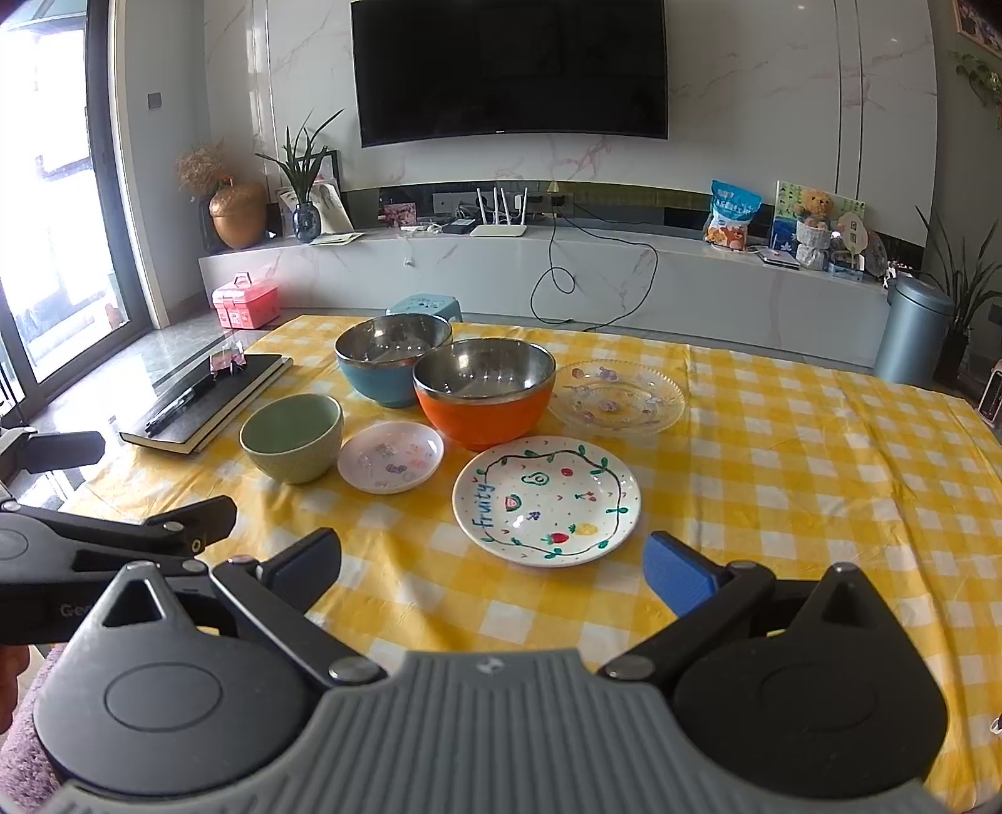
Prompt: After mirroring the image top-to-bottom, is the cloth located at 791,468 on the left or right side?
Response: Right

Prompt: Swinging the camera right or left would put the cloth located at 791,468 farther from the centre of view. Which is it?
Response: Left

